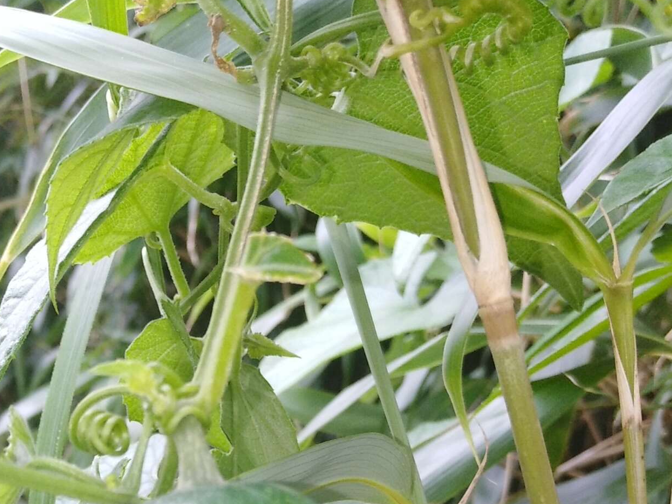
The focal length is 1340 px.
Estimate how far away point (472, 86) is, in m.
0.30
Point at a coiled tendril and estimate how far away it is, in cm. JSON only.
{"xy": [471, 16], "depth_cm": 26.5}
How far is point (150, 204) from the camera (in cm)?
32.0
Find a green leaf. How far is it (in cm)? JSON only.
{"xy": [481, 95], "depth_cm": 29.6}
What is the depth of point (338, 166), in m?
0.30
